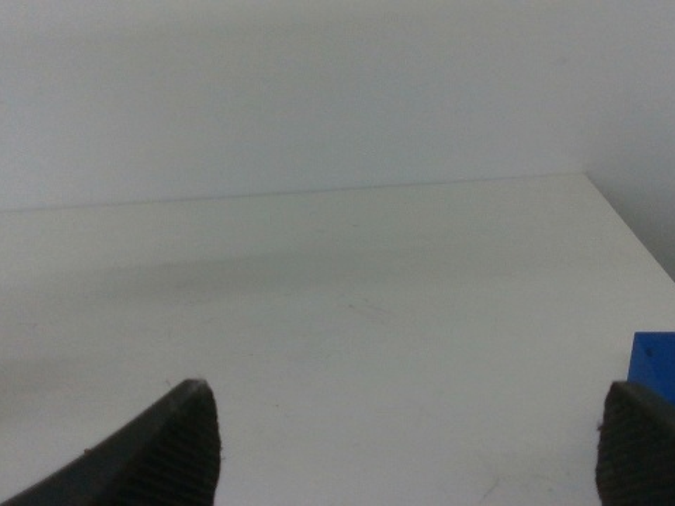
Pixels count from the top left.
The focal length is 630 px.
1. distance from camera to the spot at pixel [284, 203]? Tell me briefly.
The depth at the spot at pixel [284, 203] is 25.3in.
2. does the spot at pixel [131, 366] sit closer to the lens than the spot at pixel [294, 127] does
Yes
3. Pick the farther one: the spot at pixel [513, 31] or the spot at pixel [355, 468]. Use a full sentence.
Of the spot at pixel [513, 31] and the spot at pixel [355, 468], the one farther from the camera is the spot at pixel [513, 31].
4. From where this photo was taken, how far away is the spot at pixel [521, 21]? Use a full sentence.
From where the picture was taken, the spot at pixel [521, 21] is about 22.6in away.
